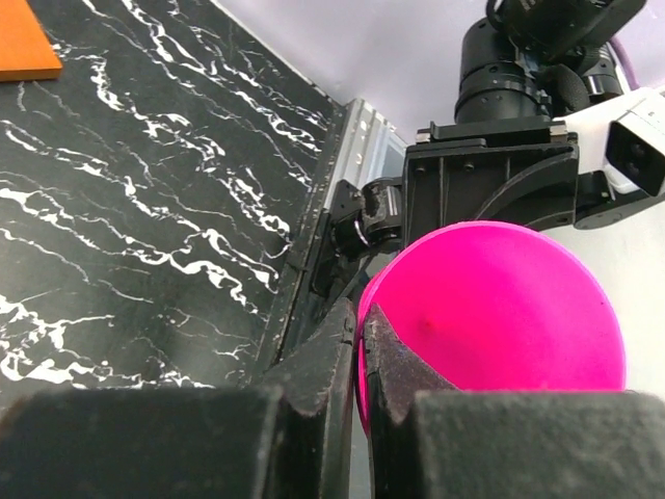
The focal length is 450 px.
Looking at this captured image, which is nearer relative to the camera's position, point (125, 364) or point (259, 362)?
point (125, 364)

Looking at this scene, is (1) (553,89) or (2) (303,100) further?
(2) (303,100)

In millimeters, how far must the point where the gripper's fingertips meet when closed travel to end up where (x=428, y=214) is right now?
141

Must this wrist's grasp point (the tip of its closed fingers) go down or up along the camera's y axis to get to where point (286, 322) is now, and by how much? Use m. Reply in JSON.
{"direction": "down", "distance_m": 0.072}

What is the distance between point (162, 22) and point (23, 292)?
376 millimetres

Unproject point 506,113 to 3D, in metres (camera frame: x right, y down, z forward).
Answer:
(0.111, -0.087, 0.279)

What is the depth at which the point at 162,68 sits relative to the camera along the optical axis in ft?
1.845

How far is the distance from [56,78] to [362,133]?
1.476 feet

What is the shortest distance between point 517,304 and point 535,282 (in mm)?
14

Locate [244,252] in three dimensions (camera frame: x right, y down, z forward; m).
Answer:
(-0.105, 0.003, 0.553)

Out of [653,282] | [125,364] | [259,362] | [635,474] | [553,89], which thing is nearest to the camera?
[635,474]

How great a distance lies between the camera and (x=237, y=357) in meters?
0.505

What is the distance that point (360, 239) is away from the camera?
0.603 metres

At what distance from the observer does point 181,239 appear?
50.6cm

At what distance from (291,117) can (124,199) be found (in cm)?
29.1

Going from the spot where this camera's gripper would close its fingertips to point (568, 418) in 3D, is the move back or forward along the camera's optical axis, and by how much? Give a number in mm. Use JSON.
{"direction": "back", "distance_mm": 118}

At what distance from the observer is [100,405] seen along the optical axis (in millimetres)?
34

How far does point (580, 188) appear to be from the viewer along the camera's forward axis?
0.294m

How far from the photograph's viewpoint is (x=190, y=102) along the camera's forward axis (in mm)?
571

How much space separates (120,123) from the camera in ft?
1.653

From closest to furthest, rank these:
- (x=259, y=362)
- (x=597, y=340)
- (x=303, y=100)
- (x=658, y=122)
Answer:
(x=597, y=340)
(x=658, y=122)
(x=259, y=362)
(x=303, y=100)

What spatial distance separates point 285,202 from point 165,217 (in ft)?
0.552

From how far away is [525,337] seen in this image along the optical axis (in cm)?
15.8

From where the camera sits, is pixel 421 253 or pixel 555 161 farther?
pixel 555 161

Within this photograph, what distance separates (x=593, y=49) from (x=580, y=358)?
24.1 cm

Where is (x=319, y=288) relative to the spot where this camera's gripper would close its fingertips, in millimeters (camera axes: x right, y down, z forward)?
(-25, 33, 456)

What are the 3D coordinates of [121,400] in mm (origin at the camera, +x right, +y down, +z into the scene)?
(-16, 11, 34)
